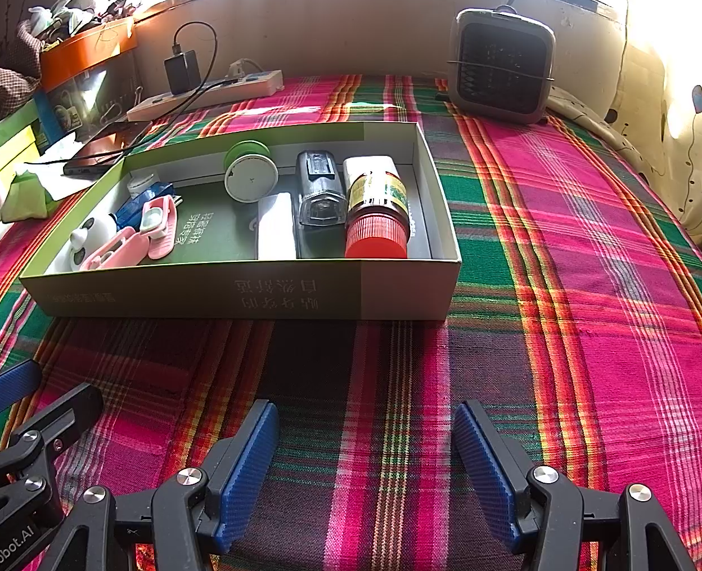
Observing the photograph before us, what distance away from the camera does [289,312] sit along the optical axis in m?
0.145

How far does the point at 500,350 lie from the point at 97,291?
0.629 ft

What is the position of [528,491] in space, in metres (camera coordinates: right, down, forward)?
(0.041, 0.047, 0.062)

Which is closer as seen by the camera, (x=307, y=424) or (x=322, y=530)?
(x=322, y=530)

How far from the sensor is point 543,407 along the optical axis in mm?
116

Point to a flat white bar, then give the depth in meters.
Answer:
[275, 232], 0.175 meters

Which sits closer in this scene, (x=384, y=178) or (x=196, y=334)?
(x=196, y=334)

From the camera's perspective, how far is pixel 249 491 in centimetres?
7.9

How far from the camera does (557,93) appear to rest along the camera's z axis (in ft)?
1.353

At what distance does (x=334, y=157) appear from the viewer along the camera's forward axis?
239mm

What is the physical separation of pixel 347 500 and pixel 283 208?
15.2cm

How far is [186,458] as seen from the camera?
0.355 feet

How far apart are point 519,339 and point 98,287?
199 mm

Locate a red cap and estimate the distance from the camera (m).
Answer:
[377, 239], 0.142 m

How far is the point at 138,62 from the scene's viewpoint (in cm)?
51.4

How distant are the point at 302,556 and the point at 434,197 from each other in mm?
167

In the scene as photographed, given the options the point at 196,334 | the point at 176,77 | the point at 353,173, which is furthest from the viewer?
the point at 176,77

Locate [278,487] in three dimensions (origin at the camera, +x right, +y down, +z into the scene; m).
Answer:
(-0.025, 0.068, 0.102)

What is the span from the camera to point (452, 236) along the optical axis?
0.133 m
